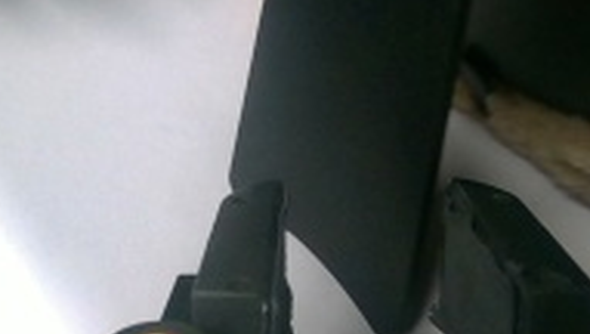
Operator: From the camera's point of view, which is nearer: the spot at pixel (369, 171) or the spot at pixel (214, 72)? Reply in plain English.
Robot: Pretty sure it's the spot at pixel (369, 171).
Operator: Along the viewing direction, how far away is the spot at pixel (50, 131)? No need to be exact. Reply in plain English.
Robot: Looks like 17 cm.
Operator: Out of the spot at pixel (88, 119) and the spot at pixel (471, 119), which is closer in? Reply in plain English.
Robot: That would be the spot at pixel (471, 119).
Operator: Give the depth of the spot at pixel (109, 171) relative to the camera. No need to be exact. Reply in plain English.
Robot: I'd estimate 16 cm.
